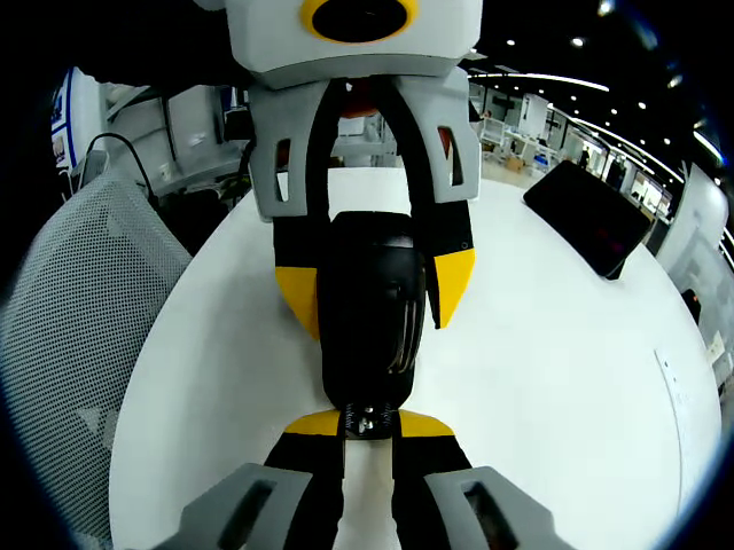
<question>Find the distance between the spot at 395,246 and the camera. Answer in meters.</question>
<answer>Roughly 0.099 meters.</answer>
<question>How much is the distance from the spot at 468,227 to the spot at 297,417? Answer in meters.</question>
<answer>Roughly 0.142 meters.</answer>
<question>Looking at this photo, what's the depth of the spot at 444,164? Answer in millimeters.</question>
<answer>Roughly 92 millimeters.</answer>
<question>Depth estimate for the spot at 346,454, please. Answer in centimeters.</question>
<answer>Roughly 11.2 centimeters.</answer>
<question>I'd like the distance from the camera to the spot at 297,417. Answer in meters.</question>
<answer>Roughly 0.127 meters.</answer>
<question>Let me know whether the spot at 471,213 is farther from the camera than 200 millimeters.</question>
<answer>Yes.</answer>
